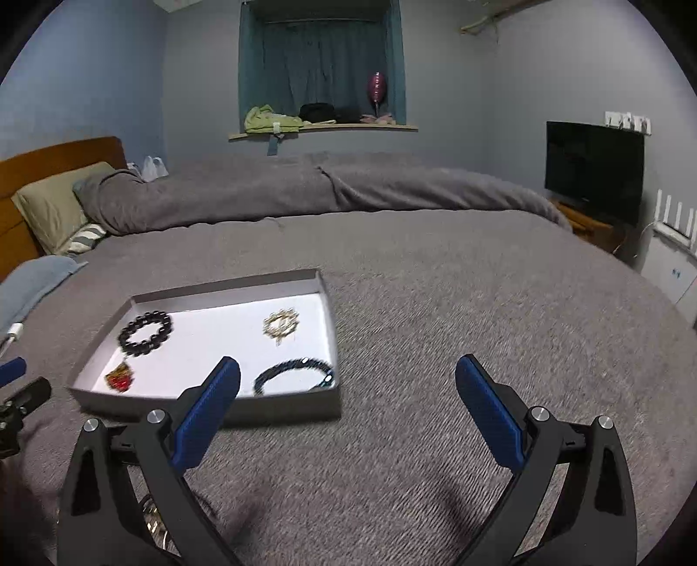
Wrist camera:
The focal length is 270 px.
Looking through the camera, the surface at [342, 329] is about 28 centimetres away.
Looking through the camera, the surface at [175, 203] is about 73 centimetres away.
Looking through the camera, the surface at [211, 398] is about 8 centimetres away.
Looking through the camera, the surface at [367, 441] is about 16 centimetres away.
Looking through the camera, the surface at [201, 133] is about 184 centimetres away.
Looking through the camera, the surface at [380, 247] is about 48 centimetres away.
